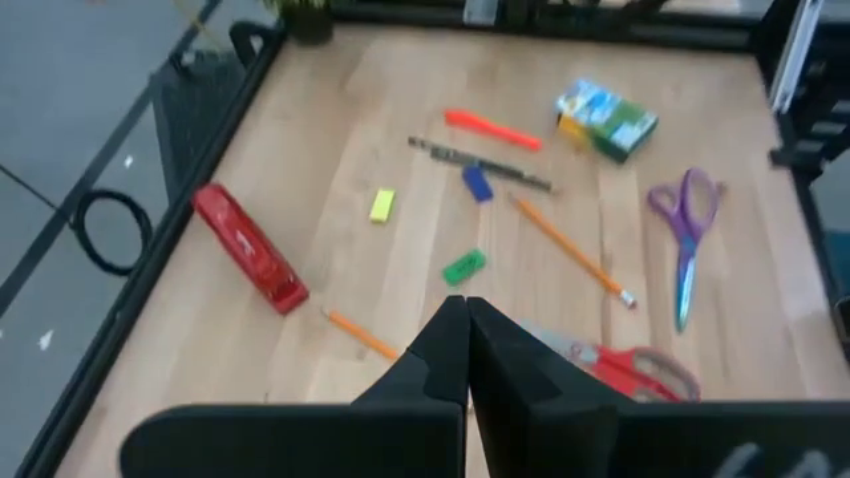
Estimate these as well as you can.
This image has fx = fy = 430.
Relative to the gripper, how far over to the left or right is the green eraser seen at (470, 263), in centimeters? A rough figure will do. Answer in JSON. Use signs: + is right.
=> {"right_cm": 4}
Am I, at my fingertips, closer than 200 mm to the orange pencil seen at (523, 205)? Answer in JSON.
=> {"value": false}
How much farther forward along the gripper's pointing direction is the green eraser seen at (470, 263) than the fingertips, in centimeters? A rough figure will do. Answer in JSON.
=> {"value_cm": 34}
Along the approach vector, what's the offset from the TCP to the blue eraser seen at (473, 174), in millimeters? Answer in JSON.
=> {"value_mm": 437}
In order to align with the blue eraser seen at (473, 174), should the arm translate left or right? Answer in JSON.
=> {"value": "right"}
